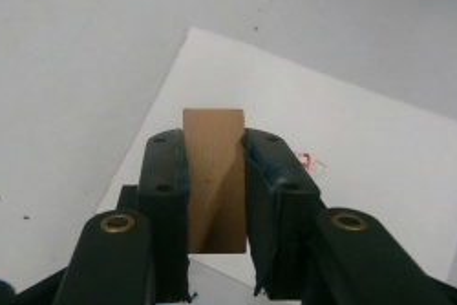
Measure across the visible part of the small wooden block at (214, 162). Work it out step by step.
Actual span ≈ 3.6 cm
Opposite edges: (213, 109), (217, 252)
Apparent span = √((217 − 213)² + (252 − 109)²) = 143 px
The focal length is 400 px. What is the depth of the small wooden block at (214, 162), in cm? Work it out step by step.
Distance from the camera = focal length × actual span ÷ apparent span = 400 × 3.6 ÷ 143 = 10.1 cm
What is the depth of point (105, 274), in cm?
6.0
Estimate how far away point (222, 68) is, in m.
0.197
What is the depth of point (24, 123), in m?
0.200
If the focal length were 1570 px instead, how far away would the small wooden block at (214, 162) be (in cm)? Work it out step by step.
Distance from the camera = focal length × actual span ÷ apparent span = 1570 × 3.6 ÷ 143 = 39.5 cm
